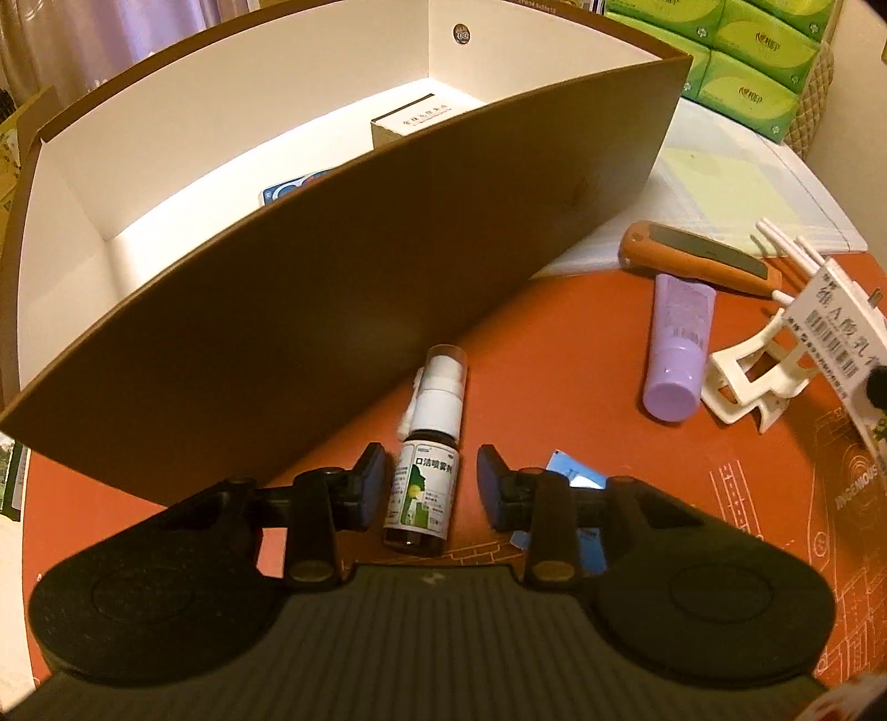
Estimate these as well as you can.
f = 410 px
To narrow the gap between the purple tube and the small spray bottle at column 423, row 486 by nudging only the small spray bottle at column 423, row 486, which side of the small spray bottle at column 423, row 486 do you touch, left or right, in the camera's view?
left

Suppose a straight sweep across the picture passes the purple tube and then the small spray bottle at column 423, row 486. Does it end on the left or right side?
left

